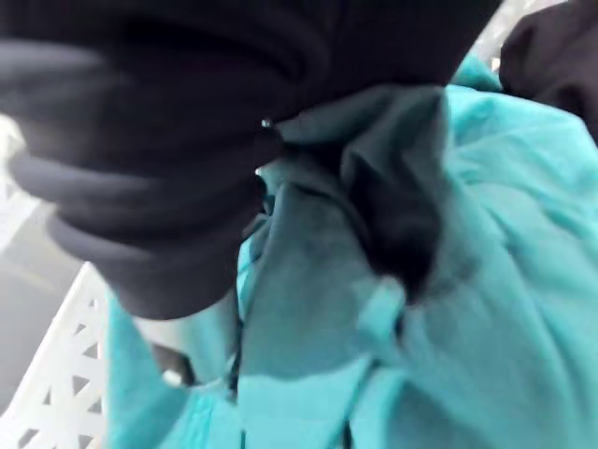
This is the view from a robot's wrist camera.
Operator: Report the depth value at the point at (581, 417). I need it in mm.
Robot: 80 mm
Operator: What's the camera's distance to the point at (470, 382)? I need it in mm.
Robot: 84 mm
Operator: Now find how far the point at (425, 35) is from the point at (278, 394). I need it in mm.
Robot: 105 mm
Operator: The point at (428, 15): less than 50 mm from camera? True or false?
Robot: False
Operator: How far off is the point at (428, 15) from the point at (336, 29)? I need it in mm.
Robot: 26 mm
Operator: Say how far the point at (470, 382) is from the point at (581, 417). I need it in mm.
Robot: 32 mm
